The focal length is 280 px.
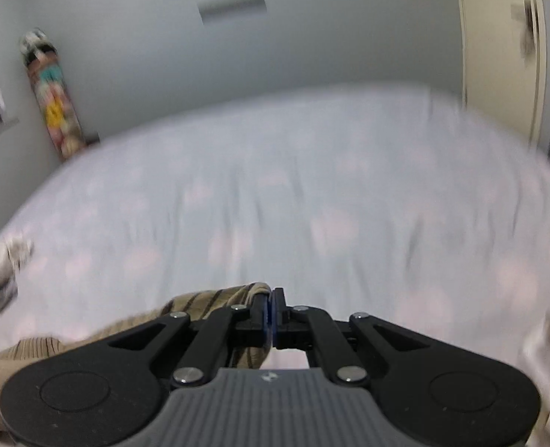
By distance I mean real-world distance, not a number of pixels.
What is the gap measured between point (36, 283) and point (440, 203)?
0.754 metres

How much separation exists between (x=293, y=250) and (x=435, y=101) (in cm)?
86.1

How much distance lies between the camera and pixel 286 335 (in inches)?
3.51

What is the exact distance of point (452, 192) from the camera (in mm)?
400

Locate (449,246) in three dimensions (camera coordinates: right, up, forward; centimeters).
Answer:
(23.1, -2.9, 31.6)

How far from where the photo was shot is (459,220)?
13.67 inches

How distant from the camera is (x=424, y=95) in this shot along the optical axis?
888 mm

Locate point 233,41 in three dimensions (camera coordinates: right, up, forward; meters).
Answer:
(-0.264, 1.162, 1.486)

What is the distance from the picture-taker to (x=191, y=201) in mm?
514

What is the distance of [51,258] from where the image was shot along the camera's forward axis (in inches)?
17.72

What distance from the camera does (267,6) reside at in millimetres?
1365

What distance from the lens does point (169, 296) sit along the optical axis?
33.7cm

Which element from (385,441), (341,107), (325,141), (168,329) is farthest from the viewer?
(341,107)

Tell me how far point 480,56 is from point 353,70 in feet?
3.224

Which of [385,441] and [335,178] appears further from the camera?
[335,178]

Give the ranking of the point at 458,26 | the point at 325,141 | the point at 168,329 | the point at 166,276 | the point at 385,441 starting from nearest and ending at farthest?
the point at 385,441 < the point at 168,329 < the point at 166,276 < the point at 325,141 < the point at 458,26

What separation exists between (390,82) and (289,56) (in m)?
0.720

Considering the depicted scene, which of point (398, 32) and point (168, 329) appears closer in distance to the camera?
point (168, 329)

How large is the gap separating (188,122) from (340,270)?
93.9 cm

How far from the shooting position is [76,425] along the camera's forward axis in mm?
31

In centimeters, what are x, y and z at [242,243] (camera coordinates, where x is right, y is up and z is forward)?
(-4.6, -2.8, 39.6)

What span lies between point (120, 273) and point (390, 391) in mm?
432

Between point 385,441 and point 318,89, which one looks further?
point 318,89
